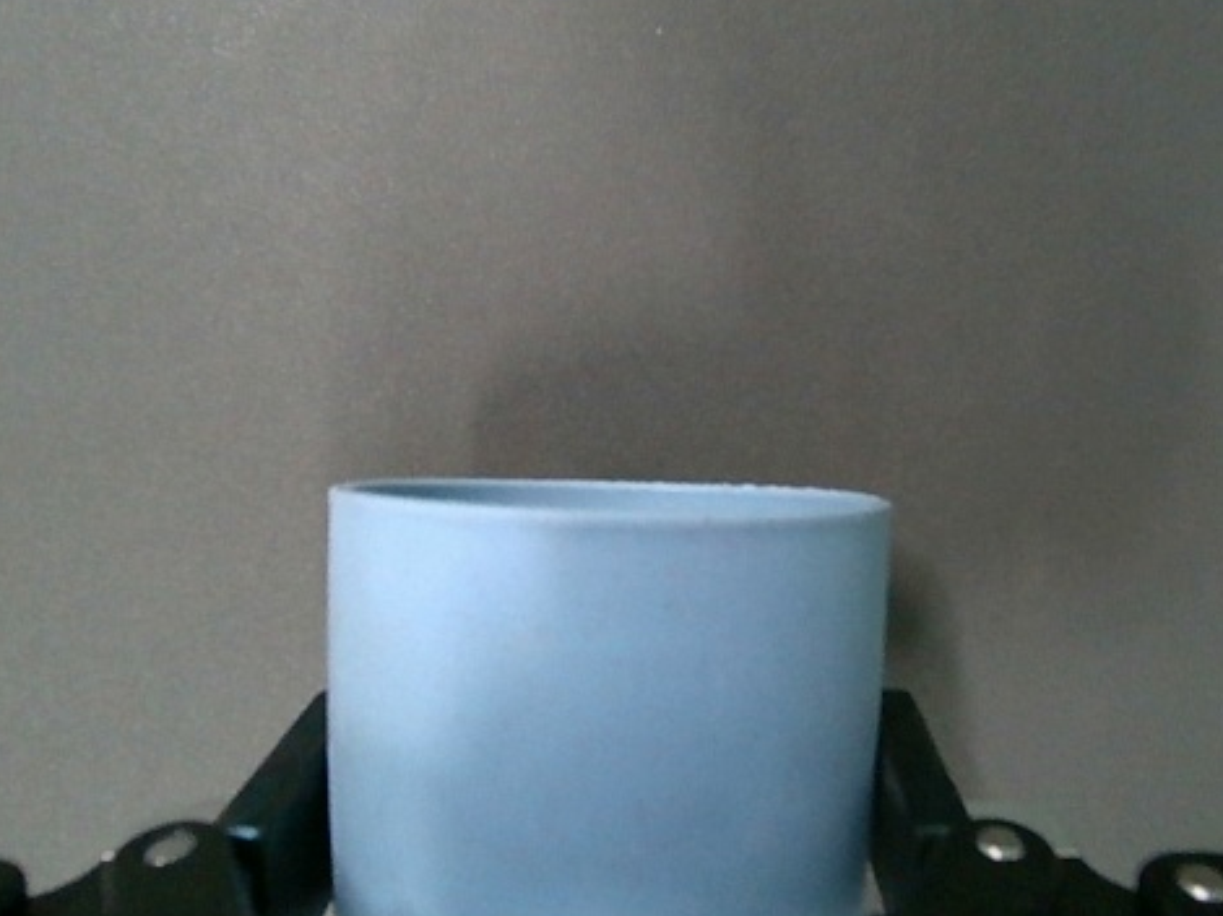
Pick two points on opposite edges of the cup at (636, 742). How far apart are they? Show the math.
Physical size ≈ 6.7 cm
Endpoints: (329, 742), (875, 742)
Size in pixels = 875 − 329 = 546 px
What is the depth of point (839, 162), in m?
0.19
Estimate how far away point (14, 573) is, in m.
0.18
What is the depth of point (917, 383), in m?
0.18
